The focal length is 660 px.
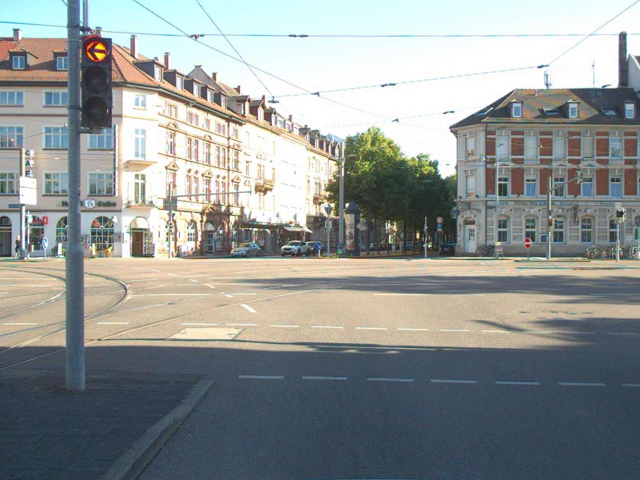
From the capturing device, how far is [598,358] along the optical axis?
8.40 meters

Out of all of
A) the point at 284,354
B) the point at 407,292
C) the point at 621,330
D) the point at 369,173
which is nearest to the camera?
the point at 284,354

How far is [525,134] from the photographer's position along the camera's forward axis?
188 ft

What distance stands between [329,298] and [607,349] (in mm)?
7477

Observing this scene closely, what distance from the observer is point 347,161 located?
68736 millimetres

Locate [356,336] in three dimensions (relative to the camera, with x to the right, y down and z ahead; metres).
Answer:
(0.54, 1.36, 9.76)

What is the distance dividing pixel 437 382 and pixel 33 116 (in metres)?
58.5

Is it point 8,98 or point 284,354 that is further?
point 8,98

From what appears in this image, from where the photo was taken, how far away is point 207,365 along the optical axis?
754 centimetres

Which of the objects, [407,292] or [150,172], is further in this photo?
[150,172]

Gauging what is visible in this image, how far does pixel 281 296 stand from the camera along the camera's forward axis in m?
15.8

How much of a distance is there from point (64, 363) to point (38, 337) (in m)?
2.13

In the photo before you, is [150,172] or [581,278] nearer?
[581,278]

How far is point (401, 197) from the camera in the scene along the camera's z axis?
6891 centimetres

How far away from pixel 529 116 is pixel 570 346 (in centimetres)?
5200

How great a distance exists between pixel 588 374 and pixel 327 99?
13893 mm

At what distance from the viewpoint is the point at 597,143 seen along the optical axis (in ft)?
188

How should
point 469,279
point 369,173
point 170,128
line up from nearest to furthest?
1. point 469,279
2. point 170,128
3. point 369,173

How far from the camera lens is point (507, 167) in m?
57.2

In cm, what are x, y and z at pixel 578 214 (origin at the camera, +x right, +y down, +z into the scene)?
(2275, -215, 5697)

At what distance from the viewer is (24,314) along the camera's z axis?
40.0ft

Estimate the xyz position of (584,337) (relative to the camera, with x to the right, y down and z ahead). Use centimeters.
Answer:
(414, 146, 1017)

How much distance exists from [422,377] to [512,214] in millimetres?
52502
